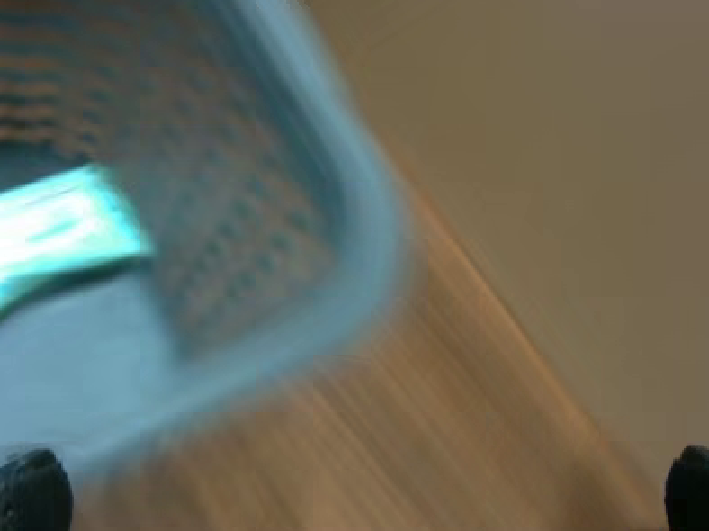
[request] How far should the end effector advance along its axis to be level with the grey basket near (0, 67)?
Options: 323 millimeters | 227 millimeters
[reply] 323 millimeters
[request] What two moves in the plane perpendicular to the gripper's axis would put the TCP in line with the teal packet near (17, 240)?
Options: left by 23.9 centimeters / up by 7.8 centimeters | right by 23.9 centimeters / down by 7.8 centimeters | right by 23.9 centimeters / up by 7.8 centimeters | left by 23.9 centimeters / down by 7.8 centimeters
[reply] left by 23.9 centimeters / down by 7.8 centimeters
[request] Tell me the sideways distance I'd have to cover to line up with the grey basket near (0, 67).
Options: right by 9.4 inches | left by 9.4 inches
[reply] left by 9.4 inches
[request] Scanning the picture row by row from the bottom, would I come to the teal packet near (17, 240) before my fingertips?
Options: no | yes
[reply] no
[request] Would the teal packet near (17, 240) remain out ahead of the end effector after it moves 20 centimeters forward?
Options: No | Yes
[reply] Yes
